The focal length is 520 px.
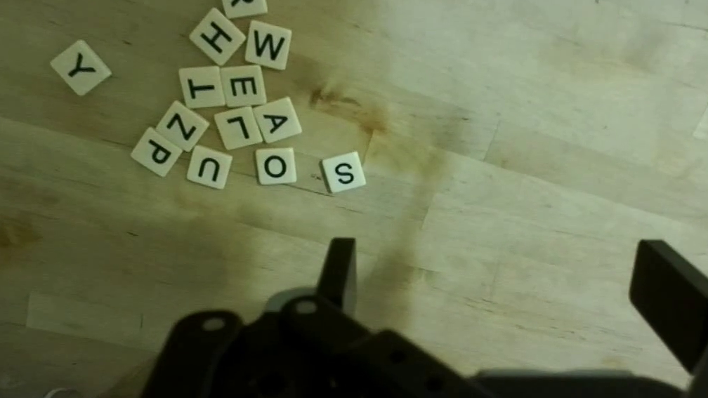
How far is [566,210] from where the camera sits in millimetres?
280

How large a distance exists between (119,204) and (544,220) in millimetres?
227

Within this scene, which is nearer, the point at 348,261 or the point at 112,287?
the point at 348,261

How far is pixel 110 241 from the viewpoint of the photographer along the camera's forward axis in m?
0.28

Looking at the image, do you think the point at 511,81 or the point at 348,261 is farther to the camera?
the point at 511,81

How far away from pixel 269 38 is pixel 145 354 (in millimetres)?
196

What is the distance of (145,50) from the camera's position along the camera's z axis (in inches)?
9.70

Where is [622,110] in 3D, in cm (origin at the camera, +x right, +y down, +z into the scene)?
(14.0, -4.6, 25.9)

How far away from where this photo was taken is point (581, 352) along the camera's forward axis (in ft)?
1.04

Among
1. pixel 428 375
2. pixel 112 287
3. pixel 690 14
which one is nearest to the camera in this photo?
pixel 428 375

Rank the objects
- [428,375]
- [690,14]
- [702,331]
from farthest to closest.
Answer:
[690,14] > [702,331] > [428,375]

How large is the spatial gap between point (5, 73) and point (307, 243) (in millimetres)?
161

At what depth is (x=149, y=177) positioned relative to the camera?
269mm

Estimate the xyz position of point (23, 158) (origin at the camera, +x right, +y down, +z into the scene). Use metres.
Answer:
(-0.160, -0.020, 0.265)

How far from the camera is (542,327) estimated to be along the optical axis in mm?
309

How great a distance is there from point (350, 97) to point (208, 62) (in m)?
0.07

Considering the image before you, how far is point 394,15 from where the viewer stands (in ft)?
0.79

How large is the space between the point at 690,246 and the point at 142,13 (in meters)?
0.32

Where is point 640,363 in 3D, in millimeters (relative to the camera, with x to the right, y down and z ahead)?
(186, 107, 321)

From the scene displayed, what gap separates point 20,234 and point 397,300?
20.1 cm

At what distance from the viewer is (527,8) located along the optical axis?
24.1 centimetres

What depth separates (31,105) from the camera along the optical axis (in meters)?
0.26

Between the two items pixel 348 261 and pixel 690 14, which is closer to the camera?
pixel 348 261
